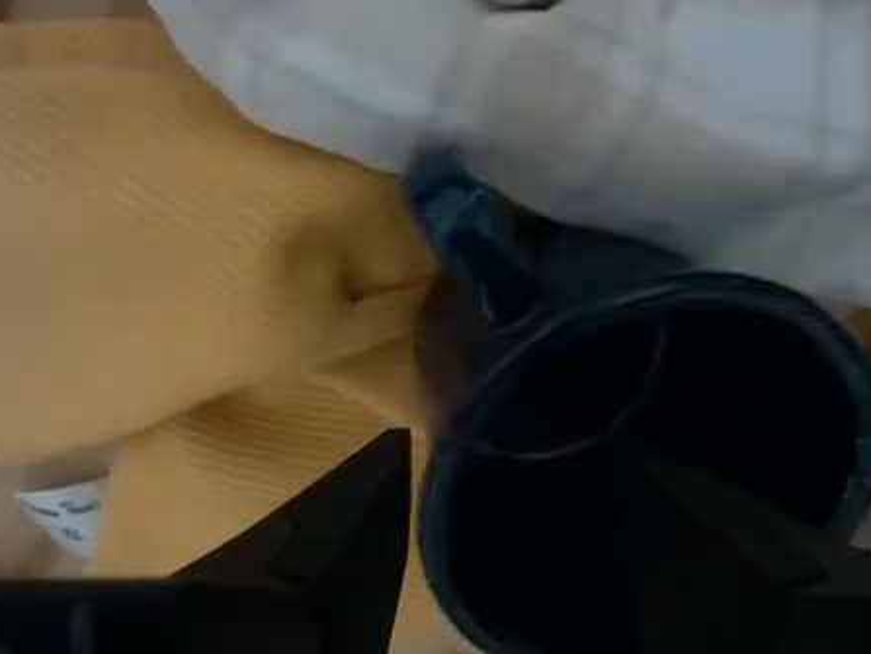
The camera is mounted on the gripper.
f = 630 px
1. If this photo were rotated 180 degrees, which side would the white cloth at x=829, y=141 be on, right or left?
left
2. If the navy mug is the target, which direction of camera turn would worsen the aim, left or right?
left
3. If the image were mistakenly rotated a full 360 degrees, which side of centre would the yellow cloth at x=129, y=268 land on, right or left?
left
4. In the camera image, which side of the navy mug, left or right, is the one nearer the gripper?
left
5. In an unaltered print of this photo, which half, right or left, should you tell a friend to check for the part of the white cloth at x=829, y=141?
right
